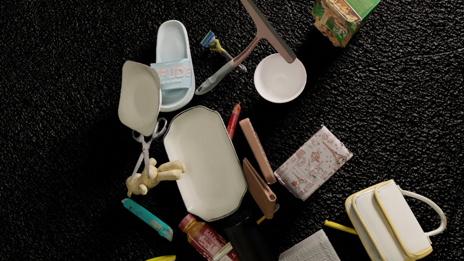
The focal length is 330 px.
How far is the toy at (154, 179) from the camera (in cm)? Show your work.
Opposite edges: (126, 187), (182, 162)
Real size across the view ≈ 14.2 cm
Size in the image = √((182 - 126)² + (187 - 162)²) = 61 px
Distance from the camera = focal length · real size / size in the image = 330 · 14.2 / 61 = 76.8 cm
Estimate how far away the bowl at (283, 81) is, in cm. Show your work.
Opposite edges: (253, 78), (306, 78)
Real size across the view ≈ 12.4 cm
Size in the image = 306 - 253 = 53 px
Distance from the camera = focal length · real size / size in the image = 330 · 12.4 / 53 = 77.2 cm
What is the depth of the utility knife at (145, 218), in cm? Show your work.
Opposite edges: (123, 199), (172, 237)
Real size across the view ≈ 14.8 cm
Size in the image = √((172 - 123)² + (237 - 199)²) = 62 px
Distance from the camera = focal length · real size / size in the image = 330 · 14.8 / 62 = 78.8 cm
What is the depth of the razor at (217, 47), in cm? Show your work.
Opposite edges: (206, 34), (245, 73)
Real size across the view ≈ 13.7 cm
Size in the image = √((245 - 206)² + (73 - 34)²) = 55 px
Distance from the camera = focal length · real size / size in the image = 330 · 13.7 / 55 = 82.2 cm
